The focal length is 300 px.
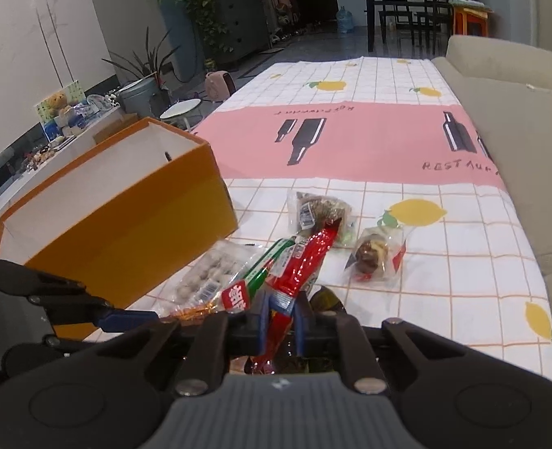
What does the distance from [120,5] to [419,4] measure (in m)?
3.07

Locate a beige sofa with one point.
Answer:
[551,155]

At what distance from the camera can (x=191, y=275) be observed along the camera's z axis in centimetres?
30.9

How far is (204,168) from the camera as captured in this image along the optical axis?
302 mm

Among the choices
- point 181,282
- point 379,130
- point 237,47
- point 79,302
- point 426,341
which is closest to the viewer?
point 426,341

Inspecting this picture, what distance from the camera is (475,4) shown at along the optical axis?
1.61 metres

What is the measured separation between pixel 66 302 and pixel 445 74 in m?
0.97

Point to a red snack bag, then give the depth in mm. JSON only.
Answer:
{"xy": [303, 261], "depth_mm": 142}

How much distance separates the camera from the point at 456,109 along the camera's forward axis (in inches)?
20.05

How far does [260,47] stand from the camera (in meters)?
3.40

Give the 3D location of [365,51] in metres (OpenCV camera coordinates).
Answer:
(0.954, -1.870, 2.817)

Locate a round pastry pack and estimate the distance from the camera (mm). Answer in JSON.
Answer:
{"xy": [372, 254], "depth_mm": 257}

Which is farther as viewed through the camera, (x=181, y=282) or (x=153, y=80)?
(x=153, y=80)

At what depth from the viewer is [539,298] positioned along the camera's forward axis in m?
0.20

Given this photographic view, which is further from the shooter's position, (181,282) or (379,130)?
(379,130)

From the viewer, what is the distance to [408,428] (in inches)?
1.63

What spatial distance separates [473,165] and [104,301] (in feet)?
1.51

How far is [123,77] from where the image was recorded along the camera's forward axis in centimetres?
190.8

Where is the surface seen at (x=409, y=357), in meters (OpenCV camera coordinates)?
(0.032, 0.032, 0.064)

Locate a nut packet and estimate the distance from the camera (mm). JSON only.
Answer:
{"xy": [318, 209], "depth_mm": 305}

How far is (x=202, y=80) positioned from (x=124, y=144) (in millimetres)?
2802

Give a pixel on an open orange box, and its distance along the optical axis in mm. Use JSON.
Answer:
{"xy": [123, 229], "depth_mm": 268}
